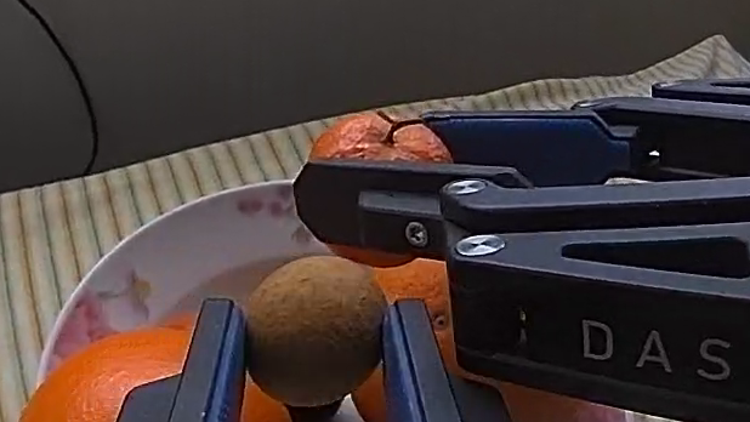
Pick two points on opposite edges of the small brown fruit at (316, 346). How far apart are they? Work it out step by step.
True span ≈ 2.5 cm
Opposite edges: (316, 256), (316, 404)
Apparent span = 404 - 256 = 148 px
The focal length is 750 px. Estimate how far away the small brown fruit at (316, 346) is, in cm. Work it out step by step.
Depth = focal length × true span / apparent span = 750 × 2.5 / 148 = 12.7 cm
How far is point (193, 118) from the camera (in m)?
0.535
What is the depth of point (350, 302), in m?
0.118
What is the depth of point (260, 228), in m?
0.266
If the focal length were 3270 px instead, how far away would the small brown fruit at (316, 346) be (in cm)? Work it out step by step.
Depth = focal length × true span / apparent span = 3270 × 2.5 / 148 = 55.2 cm
